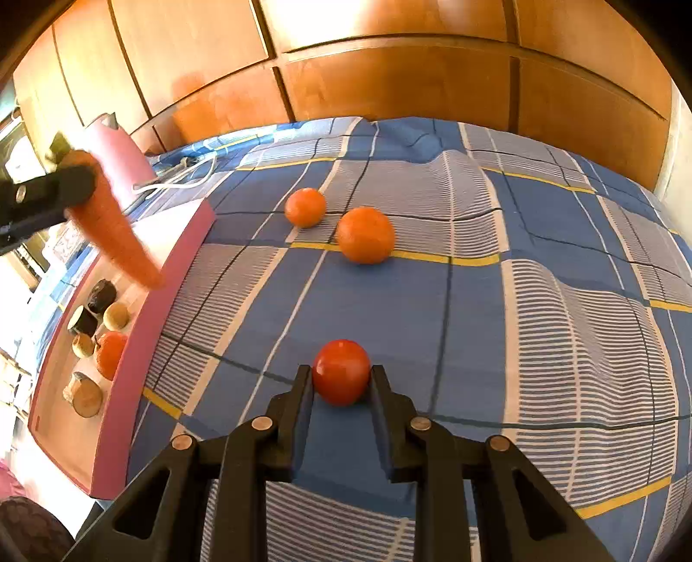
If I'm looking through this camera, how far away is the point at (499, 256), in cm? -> 15.4 cm
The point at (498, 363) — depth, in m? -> 0.120 m
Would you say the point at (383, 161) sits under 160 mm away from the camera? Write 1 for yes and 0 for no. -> 0
